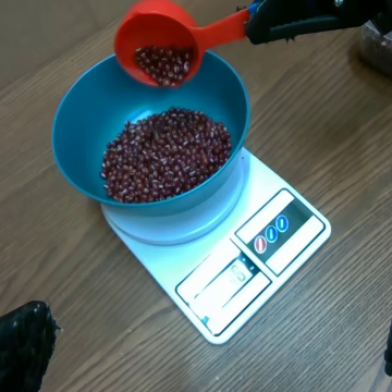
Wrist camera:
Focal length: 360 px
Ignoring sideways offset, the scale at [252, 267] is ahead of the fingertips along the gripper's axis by 19 centimetres.
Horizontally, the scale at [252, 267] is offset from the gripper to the right.
